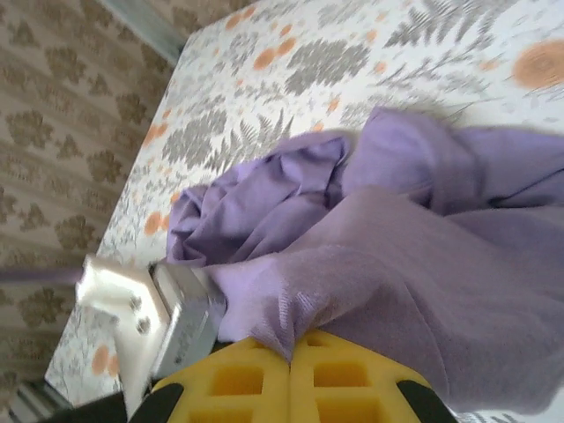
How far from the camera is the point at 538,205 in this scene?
0.738 feet

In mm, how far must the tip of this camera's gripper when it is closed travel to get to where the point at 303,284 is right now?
19

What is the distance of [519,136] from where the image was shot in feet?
0.801

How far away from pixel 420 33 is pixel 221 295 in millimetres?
352

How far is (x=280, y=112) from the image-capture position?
45.1cm

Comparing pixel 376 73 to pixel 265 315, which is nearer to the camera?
pixel 265 315

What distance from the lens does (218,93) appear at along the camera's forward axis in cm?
56.6

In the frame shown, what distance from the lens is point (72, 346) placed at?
52.9 centimetres

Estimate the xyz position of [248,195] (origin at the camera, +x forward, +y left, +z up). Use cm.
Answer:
(32.9, 3.4, 1.5)

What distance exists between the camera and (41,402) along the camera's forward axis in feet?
1.720

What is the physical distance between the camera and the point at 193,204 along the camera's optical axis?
371 millimetres

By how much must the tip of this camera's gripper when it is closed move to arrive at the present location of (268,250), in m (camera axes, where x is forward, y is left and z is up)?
(0.200, 0.015, 0.002)

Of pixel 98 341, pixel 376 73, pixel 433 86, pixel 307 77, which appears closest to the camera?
pixel 433 86

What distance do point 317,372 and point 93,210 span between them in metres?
0.716

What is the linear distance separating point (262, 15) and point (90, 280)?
563mm

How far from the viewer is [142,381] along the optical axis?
0.142 meters

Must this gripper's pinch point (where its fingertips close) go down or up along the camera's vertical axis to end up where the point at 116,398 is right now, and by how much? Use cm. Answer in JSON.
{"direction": "down", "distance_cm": 6.1}

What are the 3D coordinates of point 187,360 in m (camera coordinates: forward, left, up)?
(0.153, 0.044, -0.067)

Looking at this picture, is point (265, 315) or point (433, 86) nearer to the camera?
point (265, 315)

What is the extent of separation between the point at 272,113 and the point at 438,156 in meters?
0.268

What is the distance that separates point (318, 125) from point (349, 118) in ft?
0.129

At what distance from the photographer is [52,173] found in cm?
61.7

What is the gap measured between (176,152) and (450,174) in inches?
17.82

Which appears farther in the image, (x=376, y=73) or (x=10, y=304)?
(x=10, y=304)

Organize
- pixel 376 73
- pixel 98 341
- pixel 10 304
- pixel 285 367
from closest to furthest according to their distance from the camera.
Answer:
1. pixel 285 367
2. pixel 376 73
3. pixel 98 341
4. pixel 10 304

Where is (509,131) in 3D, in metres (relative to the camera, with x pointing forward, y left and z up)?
(0.248, -0.164, 0.058)

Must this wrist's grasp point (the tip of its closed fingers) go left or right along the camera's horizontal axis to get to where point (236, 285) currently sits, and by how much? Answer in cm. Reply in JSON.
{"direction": "left", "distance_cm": 2.3}
